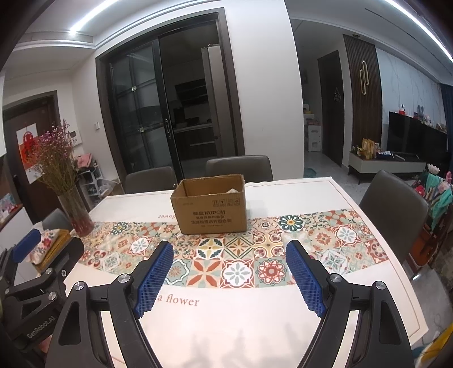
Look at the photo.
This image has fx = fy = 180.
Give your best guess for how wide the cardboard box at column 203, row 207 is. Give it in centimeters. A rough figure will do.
~23 centimeters
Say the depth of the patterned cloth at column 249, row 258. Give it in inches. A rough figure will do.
~19 inches
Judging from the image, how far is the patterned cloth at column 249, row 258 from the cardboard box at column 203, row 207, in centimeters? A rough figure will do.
~21 centimeters
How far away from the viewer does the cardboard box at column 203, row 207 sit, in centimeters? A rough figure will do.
~53 centimeters
